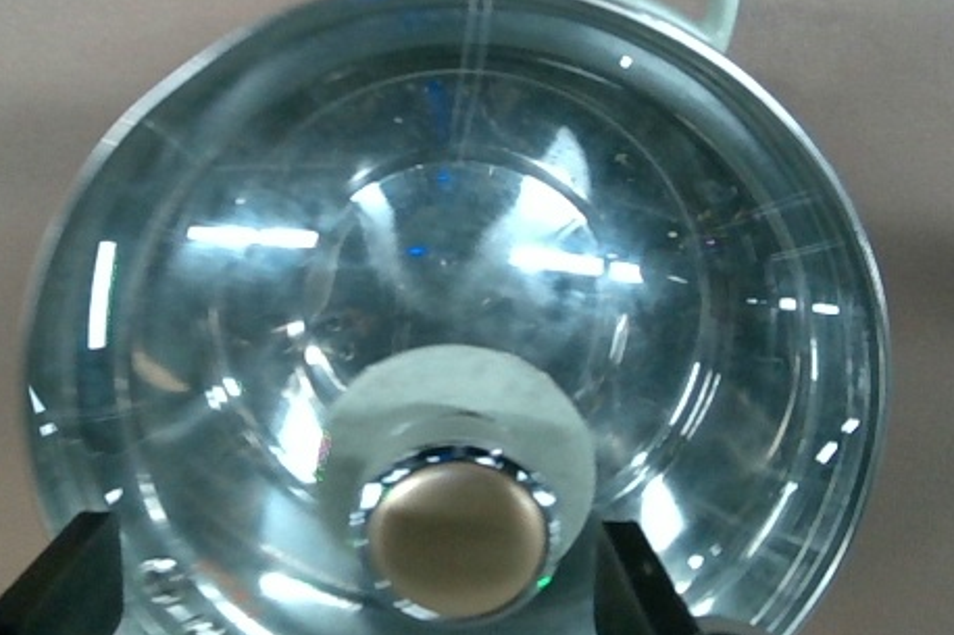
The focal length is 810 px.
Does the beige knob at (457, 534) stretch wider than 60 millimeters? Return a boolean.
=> False
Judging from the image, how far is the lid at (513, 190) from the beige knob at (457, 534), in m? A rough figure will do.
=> My estimate is 0.16 meters.
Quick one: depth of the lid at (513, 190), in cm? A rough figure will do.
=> 30 centimeters from the camera.
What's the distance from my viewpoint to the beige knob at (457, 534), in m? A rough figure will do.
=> 0.16 meters from the camera.
